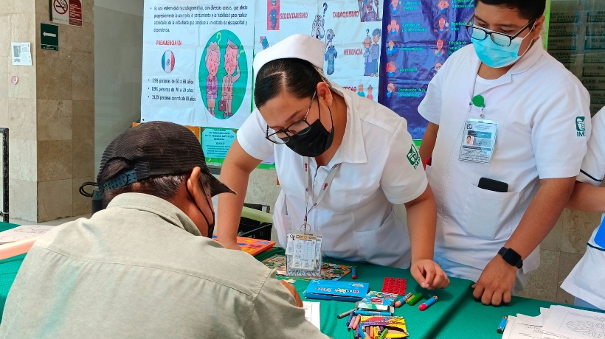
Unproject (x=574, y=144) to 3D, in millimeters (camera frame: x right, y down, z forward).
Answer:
(814, -76, 1639)

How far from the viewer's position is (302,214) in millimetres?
1908

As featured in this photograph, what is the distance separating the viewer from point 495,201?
1800mm

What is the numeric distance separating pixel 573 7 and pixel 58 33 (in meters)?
3.70

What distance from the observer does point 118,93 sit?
495 centimetres

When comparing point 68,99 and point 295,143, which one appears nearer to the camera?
point 295,143

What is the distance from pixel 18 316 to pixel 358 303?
86 cm

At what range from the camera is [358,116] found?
68.3 inches

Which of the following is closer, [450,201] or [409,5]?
[450,201]

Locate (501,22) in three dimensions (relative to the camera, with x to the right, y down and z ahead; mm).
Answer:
(619, -458, 1705)

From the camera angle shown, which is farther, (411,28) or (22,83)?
(22,83)

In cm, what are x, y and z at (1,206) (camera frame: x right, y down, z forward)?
(-248, 31, 451)

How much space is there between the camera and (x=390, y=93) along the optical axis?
3.10 metres

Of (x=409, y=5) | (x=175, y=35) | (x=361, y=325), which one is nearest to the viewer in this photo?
(x=361, y=325)

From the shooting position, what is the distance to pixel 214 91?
3572 mm

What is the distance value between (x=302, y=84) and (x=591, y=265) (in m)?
0.99

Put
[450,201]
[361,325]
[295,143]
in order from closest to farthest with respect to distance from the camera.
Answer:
[361,325] → [295,143] → [450,201]

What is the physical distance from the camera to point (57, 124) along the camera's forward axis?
14.7 ft

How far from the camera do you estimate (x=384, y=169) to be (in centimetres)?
171

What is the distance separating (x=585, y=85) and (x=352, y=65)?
1.22 metres

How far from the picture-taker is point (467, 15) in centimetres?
285

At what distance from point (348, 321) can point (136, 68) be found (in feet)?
13.9

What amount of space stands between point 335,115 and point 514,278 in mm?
733
